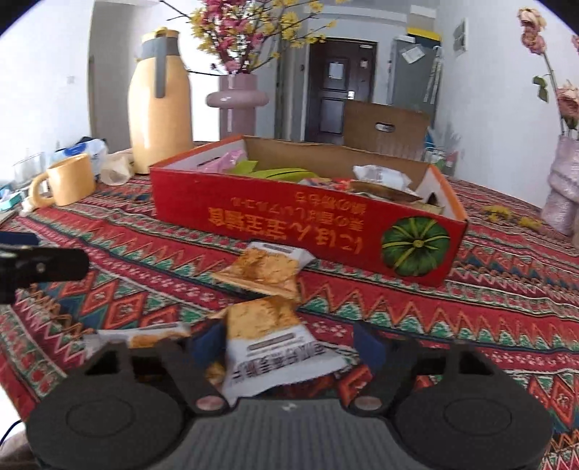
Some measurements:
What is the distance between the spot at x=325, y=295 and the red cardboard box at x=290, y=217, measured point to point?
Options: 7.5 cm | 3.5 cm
7.5 cm
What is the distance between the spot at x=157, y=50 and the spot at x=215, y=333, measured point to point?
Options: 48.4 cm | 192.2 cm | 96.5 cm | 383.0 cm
48.4 cm
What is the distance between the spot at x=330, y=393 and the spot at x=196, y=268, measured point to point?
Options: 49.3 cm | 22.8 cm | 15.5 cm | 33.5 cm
15.5 cm
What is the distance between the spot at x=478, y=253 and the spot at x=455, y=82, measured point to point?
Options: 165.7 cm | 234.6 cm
234.6 cm
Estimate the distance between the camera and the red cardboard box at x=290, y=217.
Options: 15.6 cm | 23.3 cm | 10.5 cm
23.3 cm
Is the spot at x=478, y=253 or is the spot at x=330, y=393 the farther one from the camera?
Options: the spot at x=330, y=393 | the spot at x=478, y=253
the spot at x=478, y=253
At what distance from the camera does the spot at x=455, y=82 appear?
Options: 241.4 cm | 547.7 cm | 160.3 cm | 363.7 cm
160.3 cm
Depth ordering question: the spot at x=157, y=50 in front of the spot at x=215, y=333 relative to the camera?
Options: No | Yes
No
